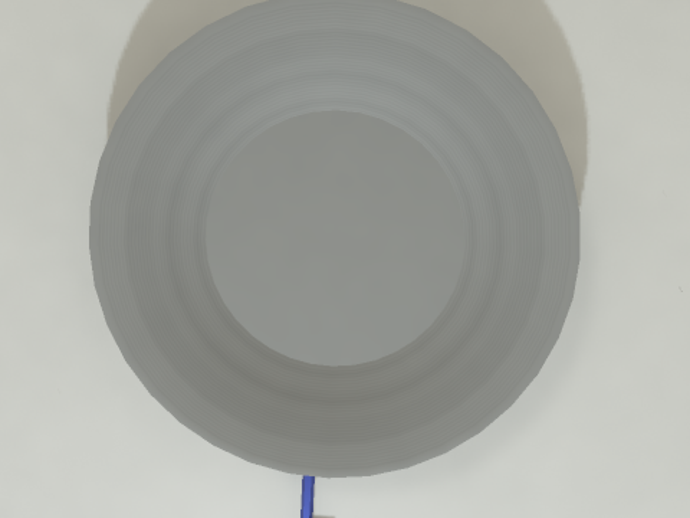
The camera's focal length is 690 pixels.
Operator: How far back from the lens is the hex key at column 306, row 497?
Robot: Approximately 26.6 cm.
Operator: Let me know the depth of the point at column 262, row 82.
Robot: Depth: 23.1 cm.
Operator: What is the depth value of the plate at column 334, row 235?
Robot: Somewhere near 24.7 cm.
